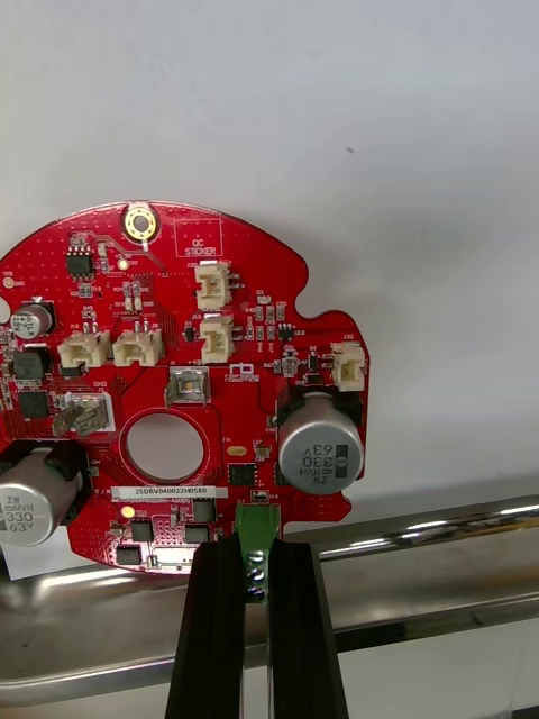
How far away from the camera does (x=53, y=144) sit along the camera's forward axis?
3.95 inches

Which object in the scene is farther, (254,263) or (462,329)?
(462,329)

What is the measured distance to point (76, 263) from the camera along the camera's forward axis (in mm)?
96

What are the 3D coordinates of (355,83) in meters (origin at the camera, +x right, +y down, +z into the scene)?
(0.023, -0.063, 0.104)

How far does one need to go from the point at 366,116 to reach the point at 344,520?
0.416ft

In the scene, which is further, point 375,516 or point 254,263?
point 375,516

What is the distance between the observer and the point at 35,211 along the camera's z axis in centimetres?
10.5

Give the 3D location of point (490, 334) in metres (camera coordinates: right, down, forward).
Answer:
(0.070, -0.004, 0.133)

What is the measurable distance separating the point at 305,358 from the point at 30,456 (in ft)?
0.230

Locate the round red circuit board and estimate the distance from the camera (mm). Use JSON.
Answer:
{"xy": [168, 382], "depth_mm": 107}

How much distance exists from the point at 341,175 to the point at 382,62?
0.026 m

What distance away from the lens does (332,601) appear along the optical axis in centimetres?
13.9

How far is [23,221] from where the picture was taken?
0.346 feet

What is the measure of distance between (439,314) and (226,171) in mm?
73

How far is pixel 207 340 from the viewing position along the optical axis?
0.101 meters

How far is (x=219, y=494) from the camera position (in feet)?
0.388

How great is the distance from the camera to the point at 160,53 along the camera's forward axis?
0.097 meters

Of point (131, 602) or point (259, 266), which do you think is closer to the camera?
point (259, 266)
